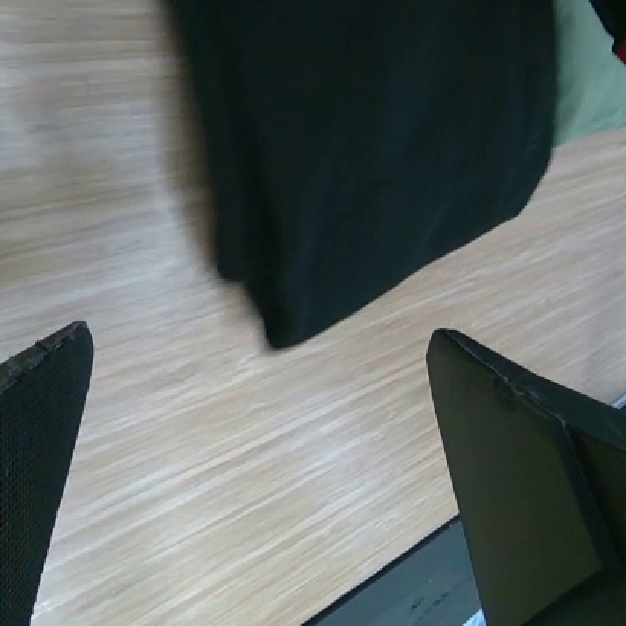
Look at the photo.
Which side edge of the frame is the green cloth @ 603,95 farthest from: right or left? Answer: Left.
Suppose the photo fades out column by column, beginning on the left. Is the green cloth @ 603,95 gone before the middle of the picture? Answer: No.
